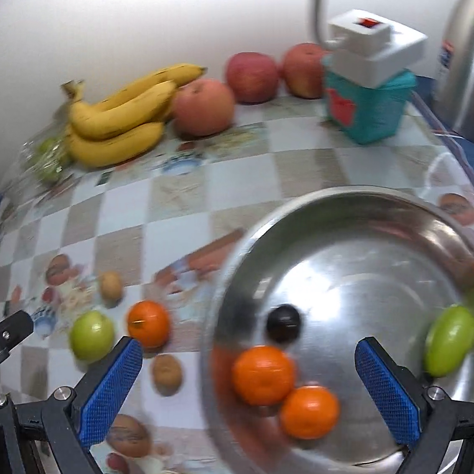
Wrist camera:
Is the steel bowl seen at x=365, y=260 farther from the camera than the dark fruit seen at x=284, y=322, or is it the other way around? the steel bowl
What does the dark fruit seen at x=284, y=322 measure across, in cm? 2 cm
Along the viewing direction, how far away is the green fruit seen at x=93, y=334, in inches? 7 in
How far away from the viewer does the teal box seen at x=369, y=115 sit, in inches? 8 in
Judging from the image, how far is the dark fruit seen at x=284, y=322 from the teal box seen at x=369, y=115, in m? 0.21 m
